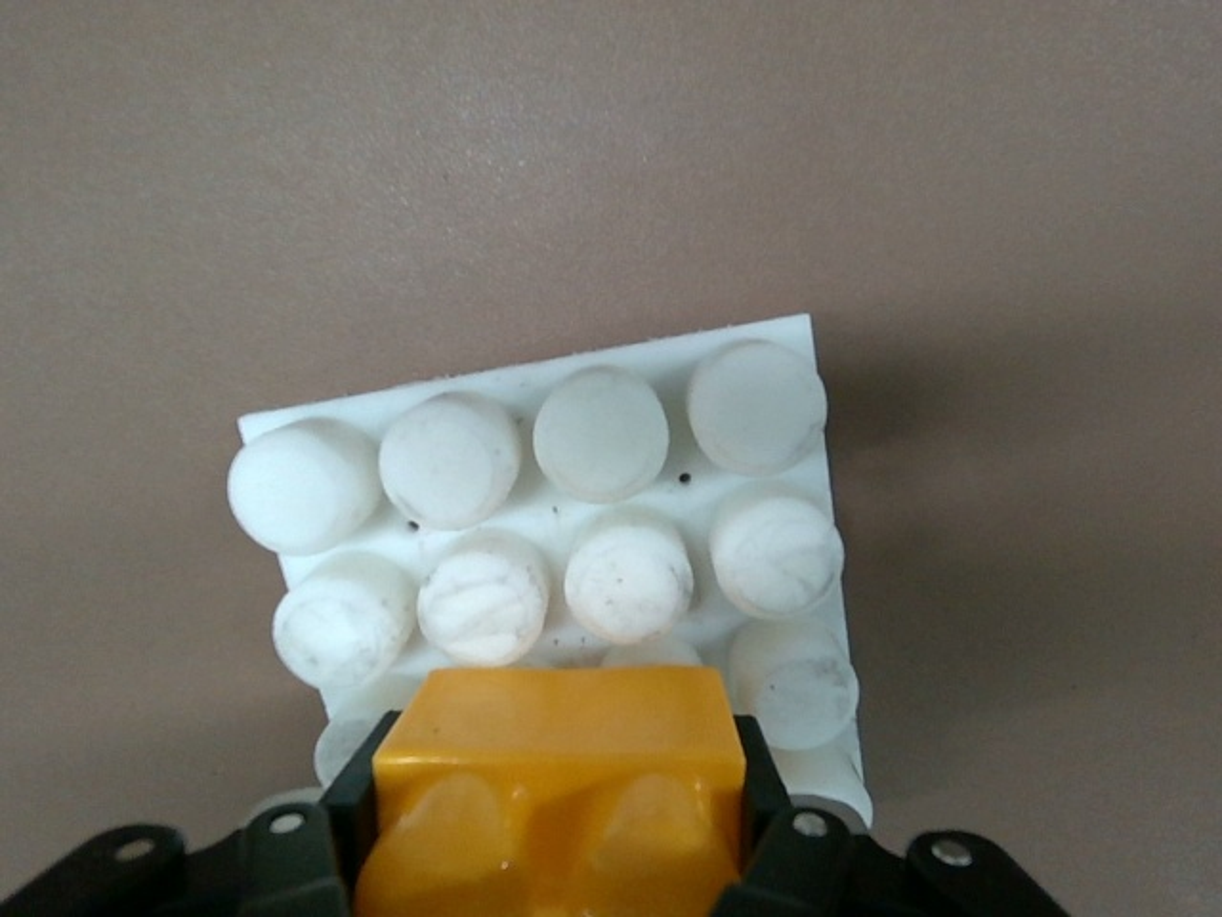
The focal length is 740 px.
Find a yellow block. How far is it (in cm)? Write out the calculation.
Location: (579, 791)
Edge pixels: (379, 791), (739, 791)
Apparent span = 739 - 379 = 360 px
Actual span ≈ 5.8 cm
Distance from the camera = focal length · actual span / apparent span = 740 · 5.8 / 360 = 11.9 cm
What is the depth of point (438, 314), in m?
0.16
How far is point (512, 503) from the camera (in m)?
0.15
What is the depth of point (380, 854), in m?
0.11
